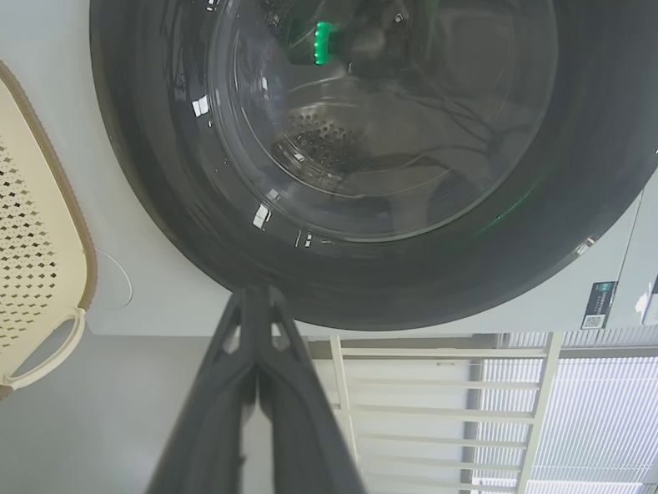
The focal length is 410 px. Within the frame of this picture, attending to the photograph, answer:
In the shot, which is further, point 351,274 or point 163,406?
point 163,406

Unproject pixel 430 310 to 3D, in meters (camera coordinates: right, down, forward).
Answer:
(0.098, 0.062, 0.413)

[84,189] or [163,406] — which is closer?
[84,189]

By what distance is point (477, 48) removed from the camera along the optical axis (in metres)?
0.326

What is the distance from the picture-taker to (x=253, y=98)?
1.229 ft

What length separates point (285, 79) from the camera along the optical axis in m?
0.368

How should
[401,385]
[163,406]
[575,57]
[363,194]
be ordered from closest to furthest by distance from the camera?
[575,57] < [363,194] < [163,406] < [401,385]

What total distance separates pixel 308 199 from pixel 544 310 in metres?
0.271

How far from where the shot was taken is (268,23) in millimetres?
342

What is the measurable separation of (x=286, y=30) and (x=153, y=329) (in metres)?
0.416

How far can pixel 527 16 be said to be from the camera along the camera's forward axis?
305 millimetres

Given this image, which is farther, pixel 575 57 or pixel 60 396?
pixel 60 396

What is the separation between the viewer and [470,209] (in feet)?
1.256

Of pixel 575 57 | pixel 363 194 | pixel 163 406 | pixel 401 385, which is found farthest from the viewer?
pixel 401 385

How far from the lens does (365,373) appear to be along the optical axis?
174.7 cm

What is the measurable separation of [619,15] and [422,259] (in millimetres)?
231

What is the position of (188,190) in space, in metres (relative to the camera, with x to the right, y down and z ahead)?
(-0.133, -0.053, 0.371)

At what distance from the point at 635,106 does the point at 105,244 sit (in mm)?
523

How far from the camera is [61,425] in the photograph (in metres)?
0.516

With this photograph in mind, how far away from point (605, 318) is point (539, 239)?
0.514ft

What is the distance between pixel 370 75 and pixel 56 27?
11.64 inches

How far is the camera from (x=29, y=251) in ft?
1.363

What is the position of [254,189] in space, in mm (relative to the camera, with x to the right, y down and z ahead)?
(-75, -58, 407)
